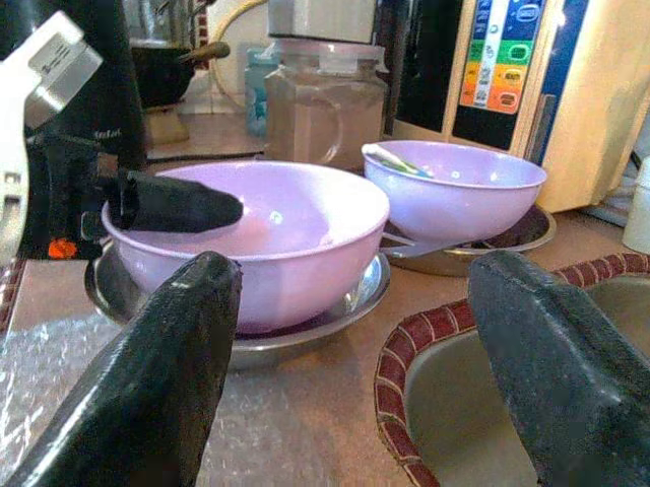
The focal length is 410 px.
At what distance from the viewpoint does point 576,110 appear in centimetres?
32.8

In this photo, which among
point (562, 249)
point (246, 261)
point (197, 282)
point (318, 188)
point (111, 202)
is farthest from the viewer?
point (562, 249)

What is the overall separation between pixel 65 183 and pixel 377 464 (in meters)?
0.179

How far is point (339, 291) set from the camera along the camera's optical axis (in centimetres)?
19.6

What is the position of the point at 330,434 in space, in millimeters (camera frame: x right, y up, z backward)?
(3, -82, -169)

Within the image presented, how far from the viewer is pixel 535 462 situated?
0.243 ft

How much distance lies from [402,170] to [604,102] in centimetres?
19.9

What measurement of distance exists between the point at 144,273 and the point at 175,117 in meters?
0.508

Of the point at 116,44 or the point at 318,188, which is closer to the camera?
the point at 318,188

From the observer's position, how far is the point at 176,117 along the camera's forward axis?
2.031ft

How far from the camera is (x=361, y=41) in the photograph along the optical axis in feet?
1.405

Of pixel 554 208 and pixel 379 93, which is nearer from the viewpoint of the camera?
pixel 554 208

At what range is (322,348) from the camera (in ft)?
0.708

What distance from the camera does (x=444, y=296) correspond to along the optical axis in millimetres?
270

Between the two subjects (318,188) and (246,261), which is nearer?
(246,261)

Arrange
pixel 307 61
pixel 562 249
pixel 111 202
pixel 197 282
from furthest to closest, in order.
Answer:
1. pixel 307 61
2. pixel 562 249
3. pixel 111 202
4. pixel 197 282

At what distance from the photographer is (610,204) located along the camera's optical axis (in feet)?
1.421

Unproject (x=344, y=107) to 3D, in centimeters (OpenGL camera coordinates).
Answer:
(2.2, 13.8, -42.5)

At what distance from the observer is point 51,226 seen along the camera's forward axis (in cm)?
17.9

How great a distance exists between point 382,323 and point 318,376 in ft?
0.189

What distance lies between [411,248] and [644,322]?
0.735ft

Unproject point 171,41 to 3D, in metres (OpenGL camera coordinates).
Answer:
(-0.212, 0.275, -0.563)
